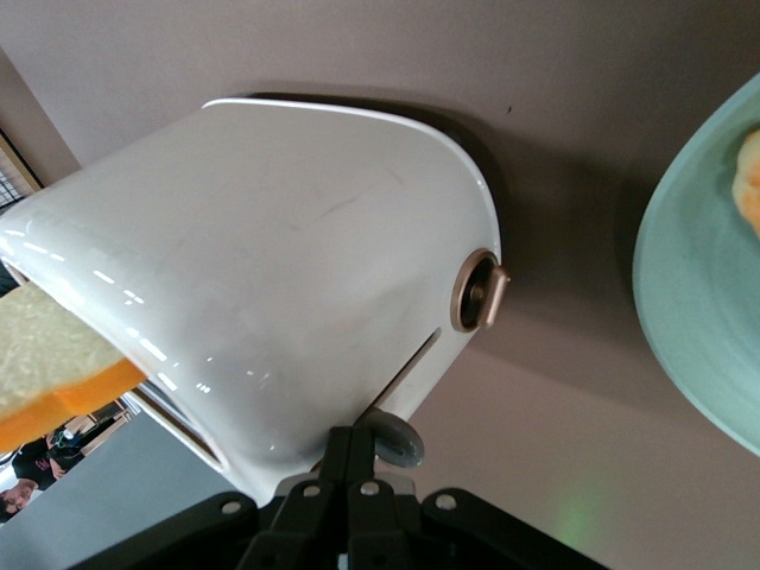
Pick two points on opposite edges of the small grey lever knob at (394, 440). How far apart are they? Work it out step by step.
Physical size ≈ 2.4 cm
Edges: (370, 411), (415, 466)
Apparent size = sqrt((415 - 370)^2 + (466 - 411)^2) = 71 px
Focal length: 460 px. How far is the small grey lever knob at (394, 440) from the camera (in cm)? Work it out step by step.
Depth = focal length * physical size / apparent size = 460 * 2.4 / 71 = 15.5 cm
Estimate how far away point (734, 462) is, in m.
0.238
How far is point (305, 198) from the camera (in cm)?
17.2
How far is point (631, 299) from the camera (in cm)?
21.7
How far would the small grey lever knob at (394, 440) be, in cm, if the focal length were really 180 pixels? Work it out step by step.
Depth = focal length * physical size / apparent size = 180 * 2.4 / 71 = 6.1 cm
